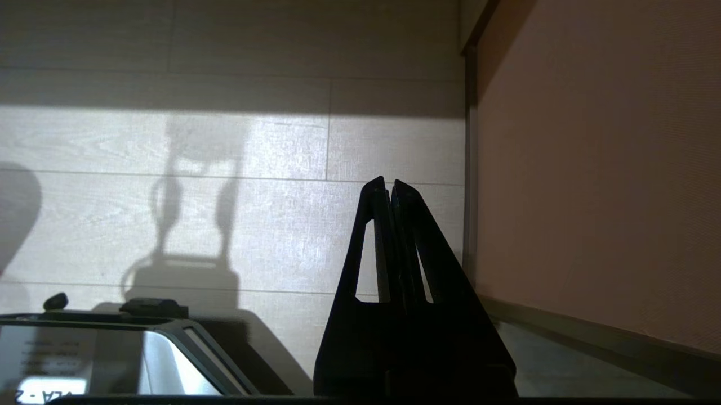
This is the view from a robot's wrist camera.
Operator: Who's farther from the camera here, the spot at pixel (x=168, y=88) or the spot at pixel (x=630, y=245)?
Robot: The spot at pixel (x=168, y=88)
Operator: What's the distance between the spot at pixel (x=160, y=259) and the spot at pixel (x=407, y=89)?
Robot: 53.8 centimeters
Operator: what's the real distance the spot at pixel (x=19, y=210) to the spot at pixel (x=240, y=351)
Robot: 46.6 centimeters
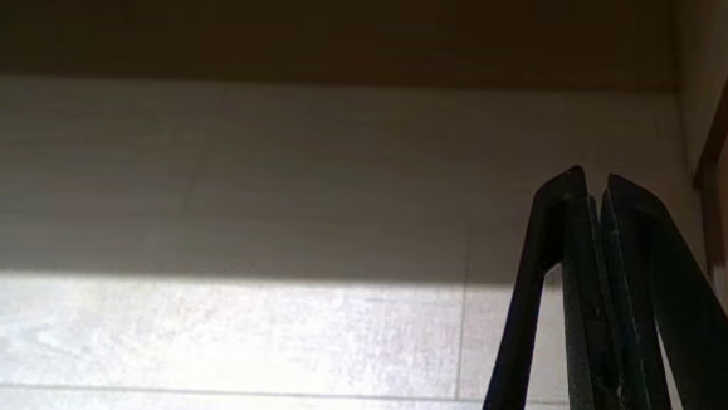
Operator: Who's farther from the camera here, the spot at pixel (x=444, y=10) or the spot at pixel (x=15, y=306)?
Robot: The spot at pixel (x=444, y=10)
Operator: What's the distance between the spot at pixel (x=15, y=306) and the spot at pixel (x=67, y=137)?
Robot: 21.0 centimeters
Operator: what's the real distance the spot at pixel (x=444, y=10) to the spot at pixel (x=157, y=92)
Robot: 35.7 centimeters
